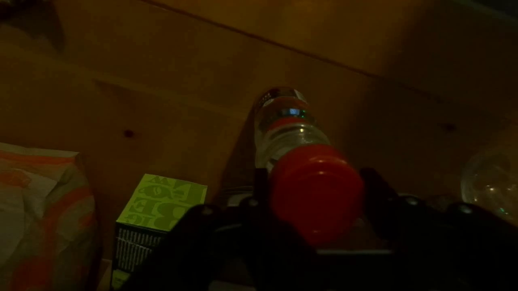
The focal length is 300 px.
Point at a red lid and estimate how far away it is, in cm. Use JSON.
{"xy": [315, 183], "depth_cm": 15.0}
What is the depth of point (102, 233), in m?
0.347
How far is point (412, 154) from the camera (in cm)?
32.1
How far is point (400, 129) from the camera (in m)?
0.308
